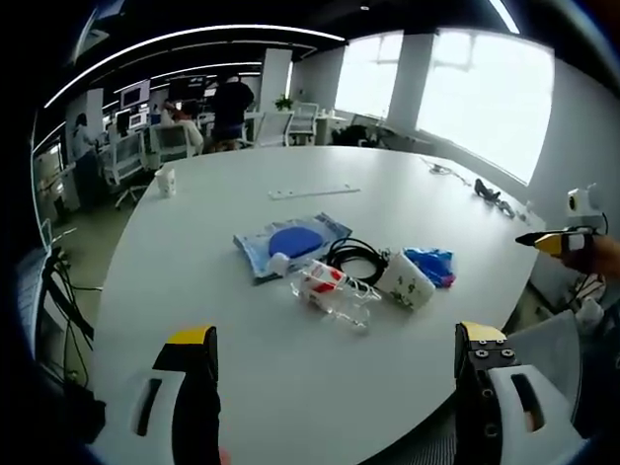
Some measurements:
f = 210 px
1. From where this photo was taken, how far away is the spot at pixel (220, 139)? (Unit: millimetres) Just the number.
2245
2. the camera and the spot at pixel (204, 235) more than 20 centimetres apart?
Yes
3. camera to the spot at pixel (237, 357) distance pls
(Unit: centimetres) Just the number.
22.3
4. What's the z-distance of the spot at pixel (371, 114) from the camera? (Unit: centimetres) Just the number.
318.3
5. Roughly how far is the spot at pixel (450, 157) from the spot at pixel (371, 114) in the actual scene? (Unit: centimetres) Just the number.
177.4
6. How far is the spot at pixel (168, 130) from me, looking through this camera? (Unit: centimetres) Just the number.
169.5
